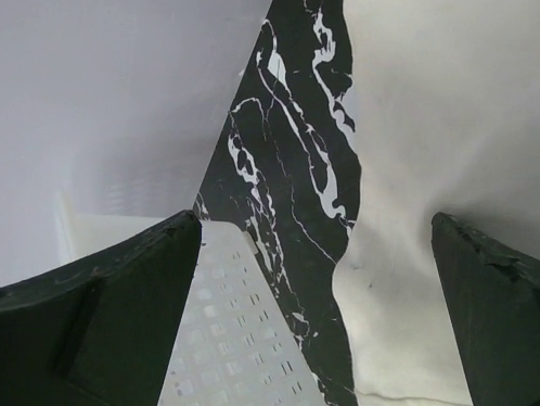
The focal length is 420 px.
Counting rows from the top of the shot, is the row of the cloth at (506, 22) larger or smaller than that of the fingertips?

smaller

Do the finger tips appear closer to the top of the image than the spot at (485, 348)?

yes

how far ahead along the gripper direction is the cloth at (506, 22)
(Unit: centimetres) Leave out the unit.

2.8

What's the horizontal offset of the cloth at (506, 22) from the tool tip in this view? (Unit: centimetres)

right: 5.5

